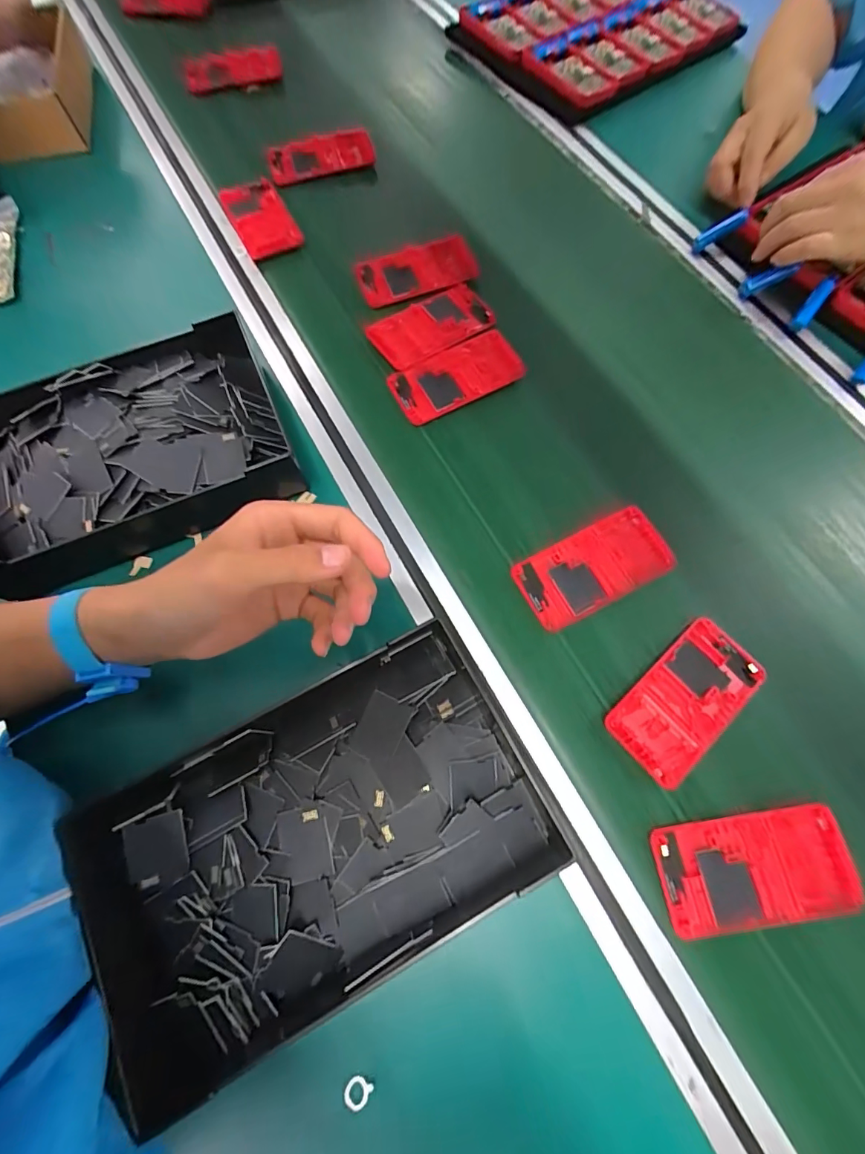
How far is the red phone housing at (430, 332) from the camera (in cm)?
45.6
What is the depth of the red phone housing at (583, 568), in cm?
36.9
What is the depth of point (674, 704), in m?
0.33
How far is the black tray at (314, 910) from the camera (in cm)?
29.2
